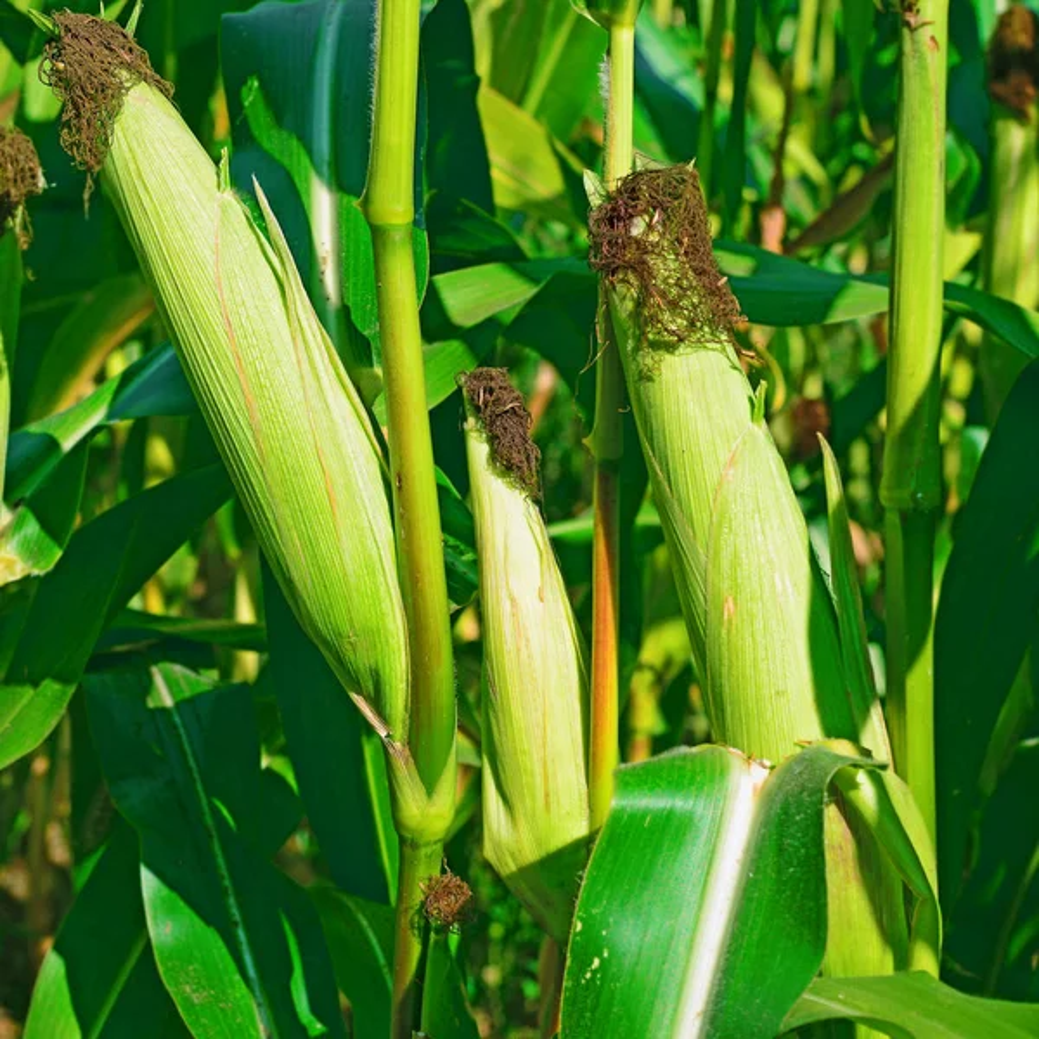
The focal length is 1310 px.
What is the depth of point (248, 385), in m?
0.694
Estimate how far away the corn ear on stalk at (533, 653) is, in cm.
75.1
